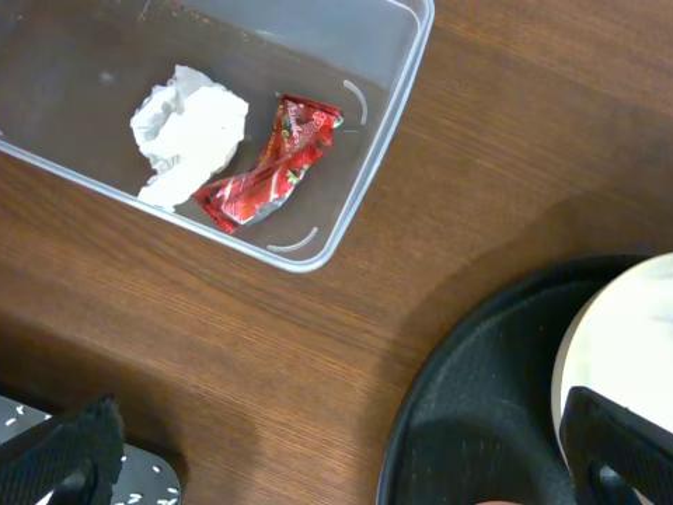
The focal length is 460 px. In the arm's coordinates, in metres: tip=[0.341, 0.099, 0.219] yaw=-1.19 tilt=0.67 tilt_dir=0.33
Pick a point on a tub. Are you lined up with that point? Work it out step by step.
Tub: pixel (390, 118)
Spot straight below the gripper: (328, 369)
Offset right in the picture ≈ 0.044 m
Offset up in the picture ≈ 0.188 m
Picture right, in the arm's axes = (cos(yaw), sin(yaw)) = (cos(-1.19), sin(-1.19)) = (0.372, -0.928)
Picture up, in the arm's axes = (-sin(yaw), cos(yaw)) = (0.928, 0.372)
Move = offset right × picture right + offset up × picture up = 0.044 × (0.372, -0.928) + 0.188 × (0.928, 0.372) = (0.191, 0.029) m
New position = tip + move = (0.341, 0.099) + (0.191, 0.029) = (0.532, 0.128) m
Distance to move = √(0.191² + 0.029²) = 0.193 m
Lined up (within 0.02 m)? 0.193 ≥ 0.02, so no
